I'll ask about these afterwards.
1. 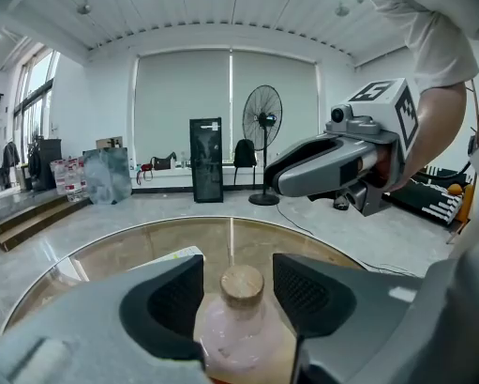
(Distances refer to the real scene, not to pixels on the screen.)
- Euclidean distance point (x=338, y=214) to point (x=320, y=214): 23 cm
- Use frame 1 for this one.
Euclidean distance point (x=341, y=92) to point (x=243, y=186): 279 cm
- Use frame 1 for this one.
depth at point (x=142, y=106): 192 cm
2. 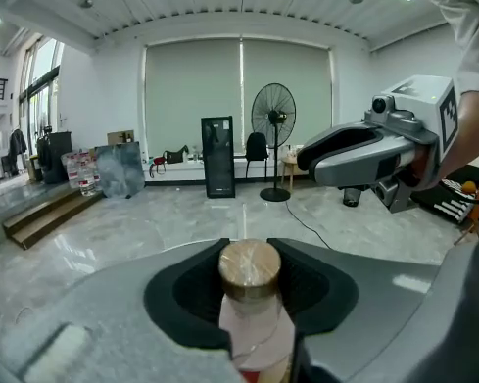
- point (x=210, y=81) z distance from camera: 200 cm
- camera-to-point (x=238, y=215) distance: 158 cm
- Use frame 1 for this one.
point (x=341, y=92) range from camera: 214 cm
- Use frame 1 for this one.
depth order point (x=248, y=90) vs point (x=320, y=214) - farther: Point (x=248, y=90)
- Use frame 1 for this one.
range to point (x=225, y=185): 234 cm
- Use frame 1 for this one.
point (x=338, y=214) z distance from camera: 140 cm
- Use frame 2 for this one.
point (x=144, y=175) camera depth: 235 cm
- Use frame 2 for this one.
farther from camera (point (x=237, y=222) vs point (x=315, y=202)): Point (x=315, y=202)
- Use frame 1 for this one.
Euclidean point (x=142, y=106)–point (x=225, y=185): 205 cm
